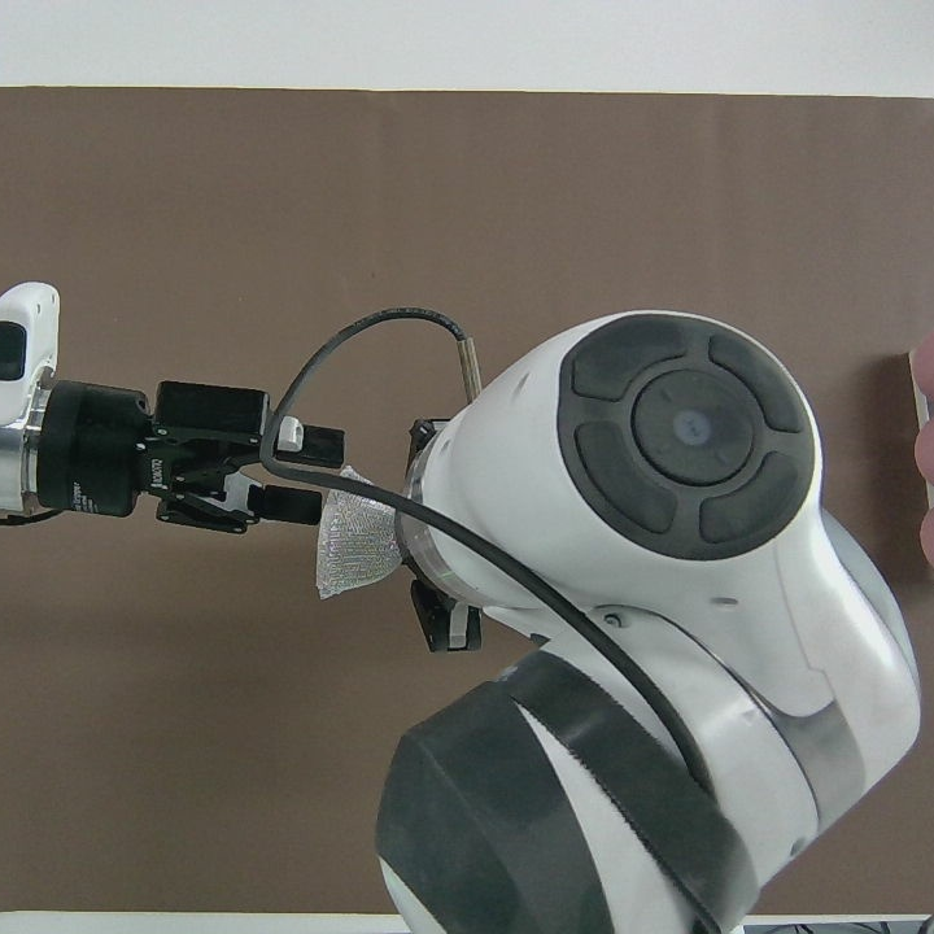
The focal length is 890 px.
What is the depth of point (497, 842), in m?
0.238
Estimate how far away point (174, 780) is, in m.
0.821
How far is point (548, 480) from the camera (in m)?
0.239
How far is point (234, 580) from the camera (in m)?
0.844
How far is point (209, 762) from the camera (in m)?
0.829
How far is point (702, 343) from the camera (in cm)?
23.9
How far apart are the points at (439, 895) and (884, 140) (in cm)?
93.1
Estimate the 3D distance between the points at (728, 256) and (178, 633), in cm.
65.3
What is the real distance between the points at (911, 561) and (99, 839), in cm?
80.2
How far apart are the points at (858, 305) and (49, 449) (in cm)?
78.5
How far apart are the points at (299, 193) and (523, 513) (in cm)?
70.8
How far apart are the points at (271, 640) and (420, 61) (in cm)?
60.2
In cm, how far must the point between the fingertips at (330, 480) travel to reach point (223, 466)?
7.6
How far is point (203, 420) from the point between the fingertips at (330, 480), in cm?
10.4
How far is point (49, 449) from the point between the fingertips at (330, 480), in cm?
16.0
